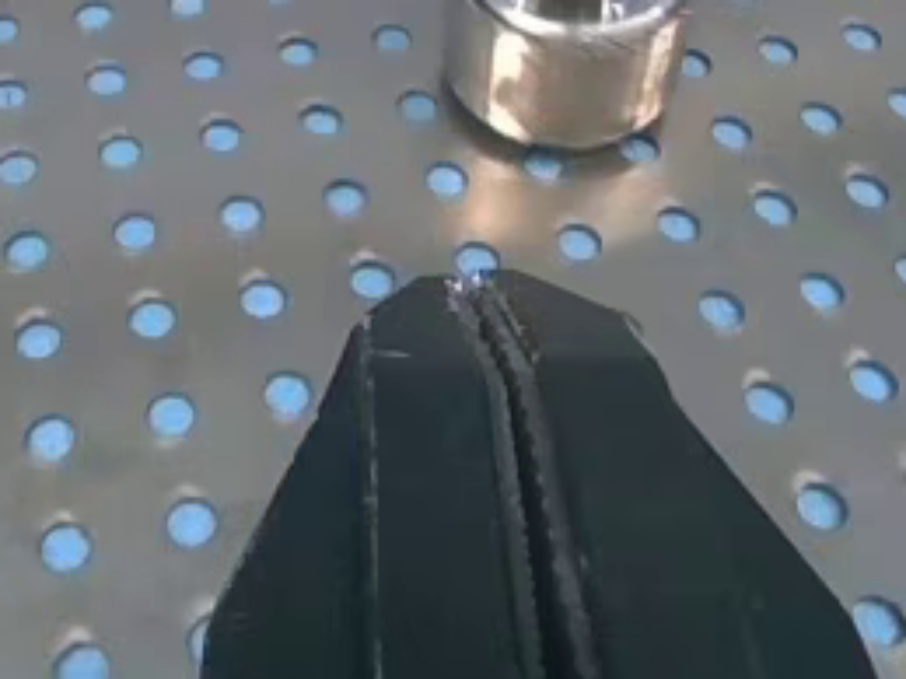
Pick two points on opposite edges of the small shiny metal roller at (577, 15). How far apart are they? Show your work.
Physical size ~ 3.4 cm
Endpoints: (450, 8), (684, 21)
Size in pixels = sqrt((684 - 450)**2 + (21 - 8)**2) = 234 px
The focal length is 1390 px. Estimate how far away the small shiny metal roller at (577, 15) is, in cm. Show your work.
Depth = focal length * physical size / size in pixels = 1390 * 3.4 / 234 = 20.2 cm
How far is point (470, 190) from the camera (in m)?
0.216
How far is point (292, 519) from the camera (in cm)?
7.5
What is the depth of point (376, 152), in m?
0.221
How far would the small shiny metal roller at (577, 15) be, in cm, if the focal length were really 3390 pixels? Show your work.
Depth = focal length * physical size / size in pixels = 3390 * 3.4 / 234 = 49.3 cm
